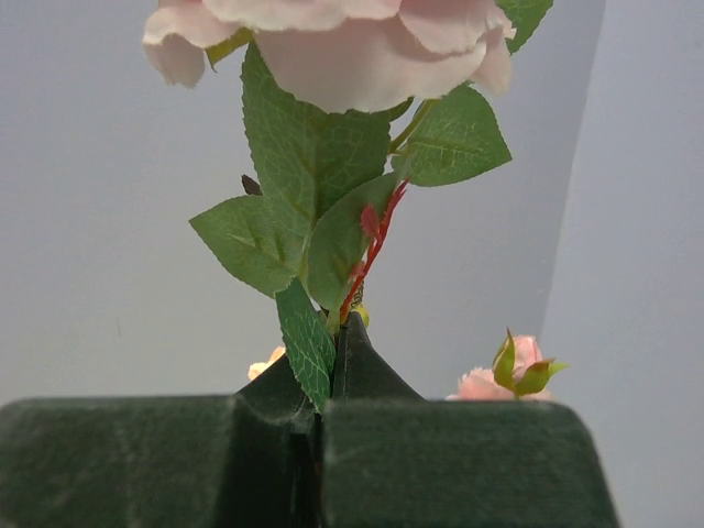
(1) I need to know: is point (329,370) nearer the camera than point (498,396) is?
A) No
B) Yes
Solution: B) Yes
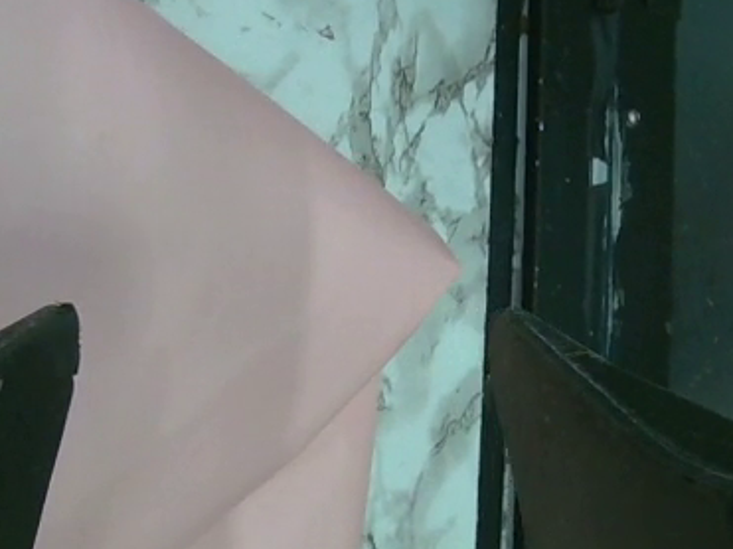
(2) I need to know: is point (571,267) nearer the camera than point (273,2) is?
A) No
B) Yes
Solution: A) No
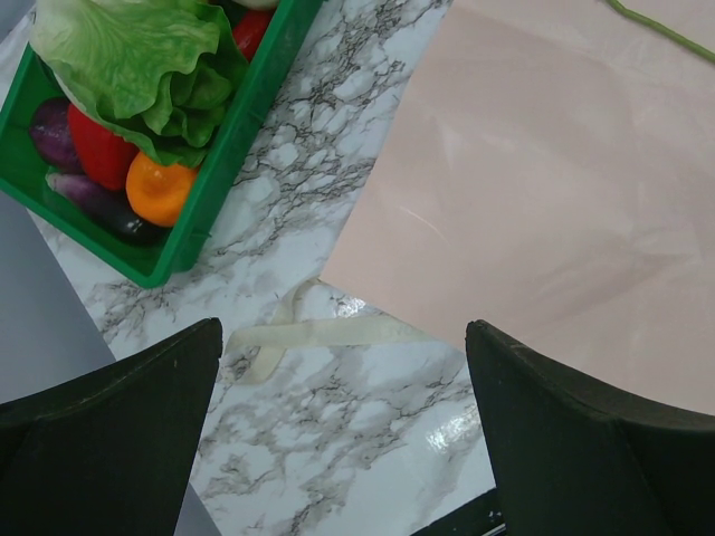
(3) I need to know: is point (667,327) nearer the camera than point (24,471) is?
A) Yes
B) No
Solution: B) No
